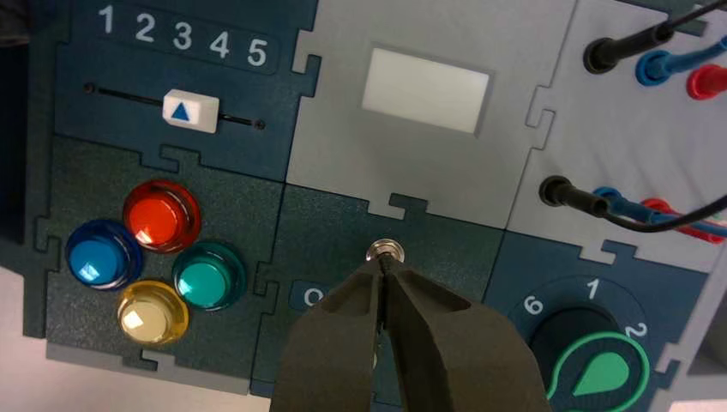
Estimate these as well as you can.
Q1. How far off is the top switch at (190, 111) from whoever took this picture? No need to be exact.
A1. approximately 0.14 m

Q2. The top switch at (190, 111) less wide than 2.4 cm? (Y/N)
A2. Y

